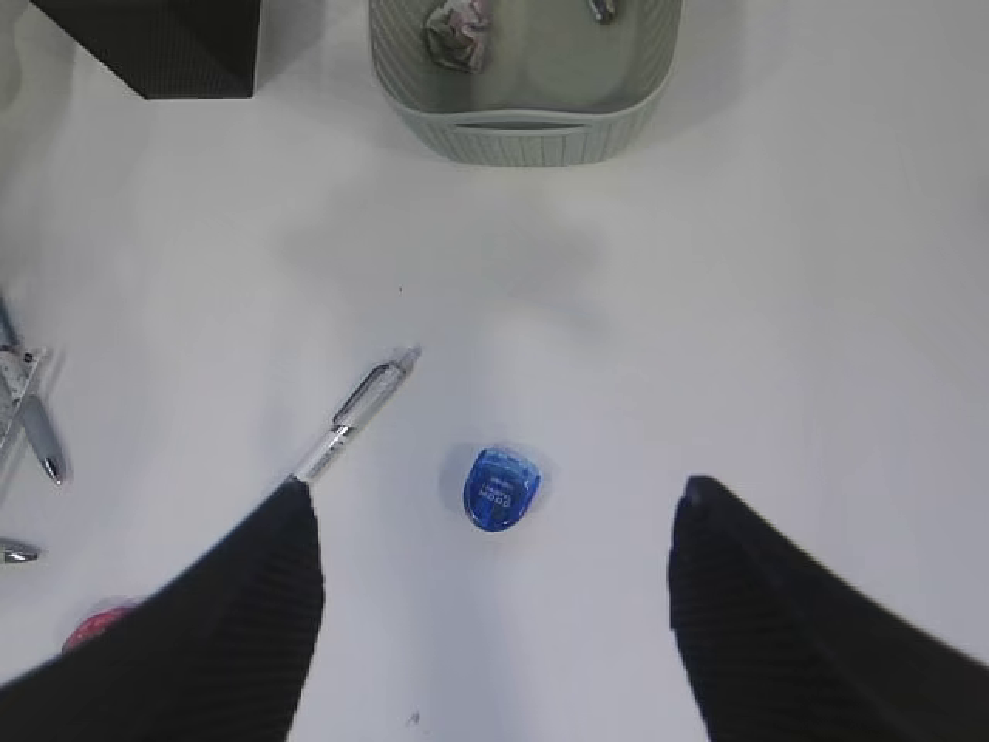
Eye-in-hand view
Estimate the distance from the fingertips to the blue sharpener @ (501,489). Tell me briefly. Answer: About 284 mm from the blue sharpener @ (501,489).
